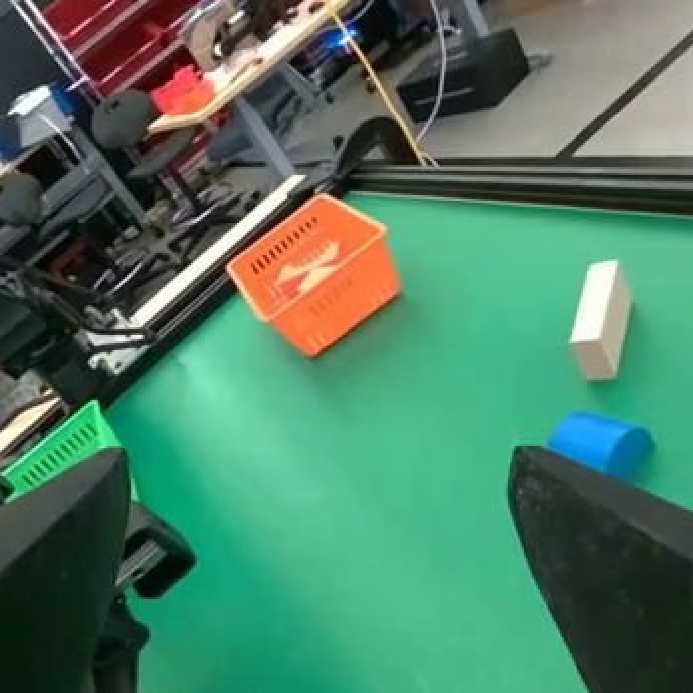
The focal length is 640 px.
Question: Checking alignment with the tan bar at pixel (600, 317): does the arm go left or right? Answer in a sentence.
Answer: In the photo, the tan bar at pixel (600, 317) is found to the right of the gripper.

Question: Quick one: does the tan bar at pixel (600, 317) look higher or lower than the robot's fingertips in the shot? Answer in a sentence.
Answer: The tan bar at pixel (600, 317) is higher in the shot.

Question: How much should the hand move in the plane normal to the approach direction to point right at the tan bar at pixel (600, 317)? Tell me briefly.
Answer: Move 161 mm to the right and 35 mm down.

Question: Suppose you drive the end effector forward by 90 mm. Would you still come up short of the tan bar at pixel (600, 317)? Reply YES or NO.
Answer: YES

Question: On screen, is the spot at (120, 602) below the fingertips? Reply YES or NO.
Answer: YES.

